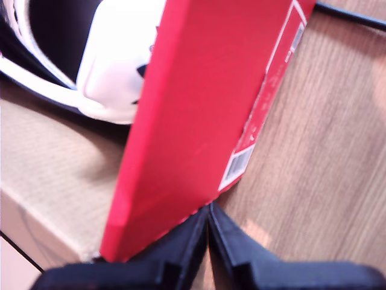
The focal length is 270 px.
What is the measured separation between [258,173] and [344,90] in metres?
0.067

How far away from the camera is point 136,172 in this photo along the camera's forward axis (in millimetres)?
69

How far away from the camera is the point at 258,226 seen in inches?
7.01

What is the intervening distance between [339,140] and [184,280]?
0.117m

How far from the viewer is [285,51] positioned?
0.138m

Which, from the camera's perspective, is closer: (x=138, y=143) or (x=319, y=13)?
(x=138, y=143)

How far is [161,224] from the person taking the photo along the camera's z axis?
0.091 meters

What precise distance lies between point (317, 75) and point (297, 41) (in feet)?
0.071

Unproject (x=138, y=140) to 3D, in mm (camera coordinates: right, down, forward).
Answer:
(-15, -3, 68)

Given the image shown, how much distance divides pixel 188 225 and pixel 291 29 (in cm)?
9.9

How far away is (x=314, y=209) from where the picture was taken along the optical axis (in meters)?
0.161

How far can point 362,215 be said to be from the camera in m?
0.149

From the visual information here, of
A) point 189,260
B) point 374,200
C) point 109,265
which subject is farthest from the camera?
point 374,200

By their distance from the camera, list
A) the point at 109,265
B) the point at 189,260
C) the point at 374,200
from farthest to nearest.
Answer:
the point at 374,200 → the point at 189,260 → the point at 109,265

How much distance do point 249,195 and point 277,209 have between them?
19mm

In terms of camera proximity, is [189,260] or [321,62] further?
[321,62]

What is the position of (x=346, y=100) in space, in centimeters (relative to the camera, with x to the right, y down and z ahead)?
(7.9, -2.7, 14.7)

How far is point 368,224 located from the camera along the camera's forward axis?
14.8cm

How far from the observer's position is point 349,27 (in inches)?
5.60

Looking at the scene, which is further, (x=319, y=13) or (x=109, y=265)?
(x=319, y=13)

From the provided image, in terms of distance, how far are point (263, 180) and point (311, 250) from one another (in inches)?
1.94

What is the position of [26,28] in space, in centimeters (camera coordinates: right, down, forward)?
(-9.1, -6.4, 14.3)

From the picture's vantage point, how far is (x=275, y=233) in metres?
0.173
